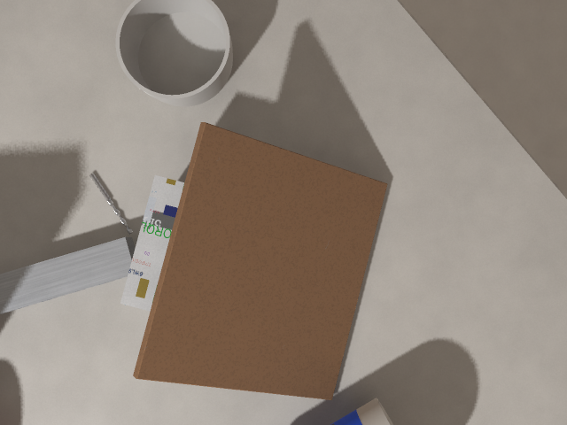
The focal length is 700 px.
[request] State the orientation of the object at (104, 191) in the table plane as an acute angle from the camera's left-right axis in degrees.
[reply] 56 deg
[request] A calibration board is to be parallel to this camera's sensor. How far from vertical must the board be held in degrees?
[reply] 87 deg
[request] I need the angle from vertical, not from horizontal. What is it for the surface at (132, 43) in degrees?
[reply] 5 deg
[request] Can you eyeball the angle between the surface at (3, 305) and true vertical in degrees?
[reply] 90 deg
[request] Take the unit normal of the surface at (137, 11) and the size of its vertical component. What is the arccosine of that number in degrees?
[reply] 88 deg
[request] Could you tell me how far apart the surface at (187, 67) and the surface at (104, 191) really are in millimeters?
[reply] 103 mm
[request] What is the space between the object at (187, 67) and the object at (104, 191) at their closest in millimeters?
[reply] 67 mm
